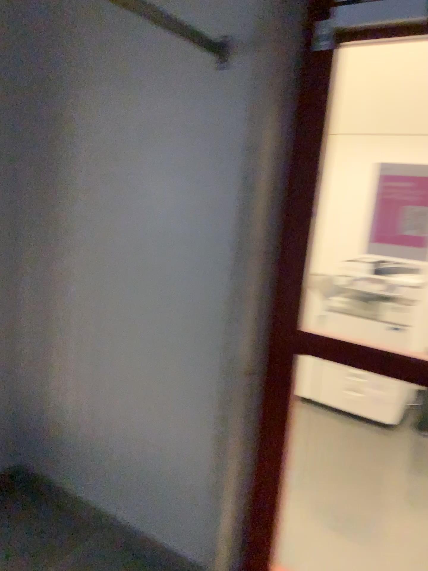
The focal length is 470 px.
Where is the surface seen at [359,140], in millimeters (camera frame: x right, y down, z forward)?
(1231, -1171, 3992)

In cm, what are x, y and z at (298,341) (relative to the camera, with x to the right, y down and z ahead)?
(30, 22, 167)

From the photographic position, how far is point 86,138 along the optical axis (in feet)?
6.43

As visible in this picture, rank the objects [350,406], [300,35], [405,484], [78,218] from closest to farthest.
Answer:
1. [300,35]
2. [78,218]
3. [405,484]
4. [350,406]

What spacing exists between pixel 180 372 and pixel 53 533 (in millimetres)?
1000

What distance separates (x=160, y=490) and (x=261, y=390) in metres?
0.63

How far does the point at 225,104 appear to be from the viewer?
5.28 ft

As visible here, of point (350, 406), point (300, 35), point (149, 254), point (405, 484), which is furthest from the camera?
point (350, 406)

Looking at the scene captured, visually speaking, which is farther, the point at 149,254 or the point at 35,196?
the point at 35,196

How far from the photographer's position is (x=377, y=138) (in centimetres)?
393

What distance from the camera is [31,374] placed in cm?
231

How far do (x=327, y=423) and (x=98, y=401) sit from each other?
1.96 metres

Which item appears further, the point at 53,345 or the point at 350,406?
the point at 350,406

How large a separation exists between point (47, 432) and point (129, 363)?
0.69 metres

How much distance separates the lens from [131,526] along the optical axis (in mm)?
2049

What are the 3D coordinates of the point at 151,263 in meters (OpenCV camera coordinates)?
(-0.24, -0.06, 1.85)

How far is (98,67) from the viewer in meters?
1.89

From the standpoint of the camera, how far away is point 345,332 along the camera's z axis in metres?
3.42

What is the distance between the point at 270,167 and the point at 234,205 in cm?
19

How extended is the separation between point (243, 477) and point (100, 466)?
0.68m

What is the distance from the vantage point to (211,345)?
1.73 metres

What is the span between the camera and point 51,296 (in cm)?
217

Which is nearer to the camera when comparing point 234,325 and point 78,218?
point 234,325
